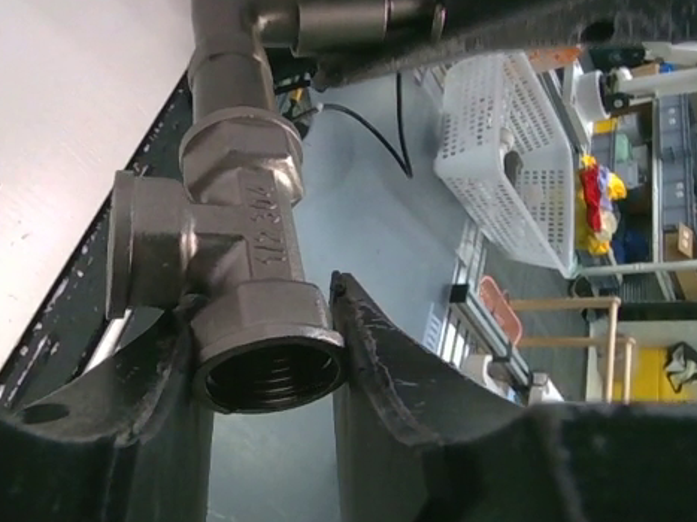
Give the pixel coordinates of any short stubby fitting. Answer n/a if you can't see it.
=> (242, 251)
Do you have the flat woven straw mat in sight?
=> Nope
